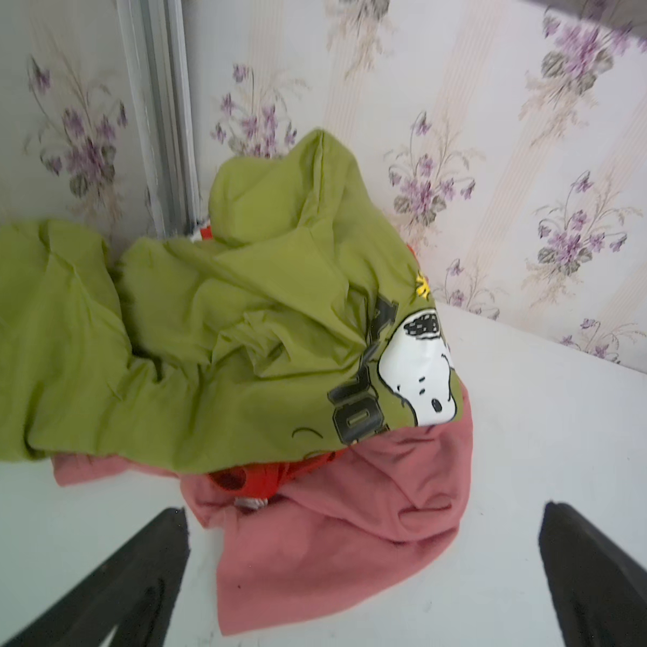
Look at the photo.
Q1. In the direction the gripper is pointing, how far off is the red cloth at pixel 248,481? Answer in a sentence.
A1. Along the gripper's pointing direction, the red cloth at pixel 248,481 lies ahead of the fingertips by 12.7 cm.

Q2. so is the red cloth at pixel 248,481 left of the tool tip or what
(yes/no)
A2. Yes

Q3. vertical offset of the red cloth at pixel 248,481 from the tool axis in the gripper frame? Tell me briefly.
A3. Move 13.1 cm down.

